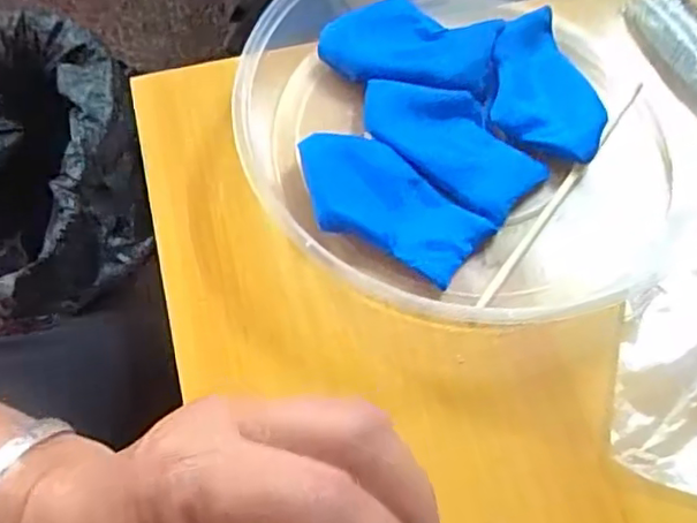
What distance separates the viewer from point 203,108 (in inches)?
14.85

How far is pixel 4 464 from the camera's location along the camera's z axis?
0.229m

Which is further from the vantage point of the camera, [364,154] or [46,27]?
[46,27]

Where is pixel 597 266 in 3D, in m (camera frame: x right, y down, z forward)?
(0.117, 0.002, 0.328)

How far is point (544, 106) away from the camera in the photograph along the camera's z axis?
0.361 m

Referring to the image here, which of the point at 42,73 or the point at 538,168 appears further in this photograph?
the point at 42,73

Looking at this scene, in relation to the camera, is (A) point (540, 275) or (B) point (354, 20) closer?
(A) point (540, 275)

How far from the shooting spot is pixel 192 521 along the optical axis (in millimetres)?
183

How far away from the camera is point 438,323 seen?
1.036ft

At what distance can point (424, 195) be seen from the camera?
33.9cm

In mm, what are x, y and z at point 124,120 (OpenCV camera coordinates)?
(-220, -139, 687)

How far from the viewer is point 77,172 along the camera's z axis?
0.614 meters

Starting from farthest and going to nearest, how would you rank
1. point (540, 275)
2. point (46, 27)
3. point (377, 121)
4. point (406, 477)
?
1. point (46, 27)
2. point (377, 121)
3. point (540, 275)
4. point (406, 477)

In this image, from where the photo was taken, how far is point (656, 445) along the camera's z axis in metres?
0.290

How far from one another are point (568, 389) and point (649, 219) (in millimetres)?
101

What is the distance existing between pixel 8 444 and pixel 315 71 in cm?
24.7

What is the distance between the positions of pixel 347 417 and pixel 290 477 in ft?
0.076

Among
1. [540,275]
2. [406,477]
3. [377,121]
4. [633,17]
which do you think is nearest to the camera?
[406,477]

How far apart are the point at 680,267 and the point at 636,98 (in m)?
0.100

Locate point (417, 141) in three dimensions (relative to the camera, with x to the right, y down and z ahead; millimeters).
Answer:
(35, -61, 352)

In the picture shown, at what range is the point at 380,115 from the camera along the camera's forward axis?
1.184ft

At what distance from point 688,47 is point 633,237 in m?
0.124

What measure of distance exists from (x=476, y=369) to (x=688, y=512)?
99 millimetres
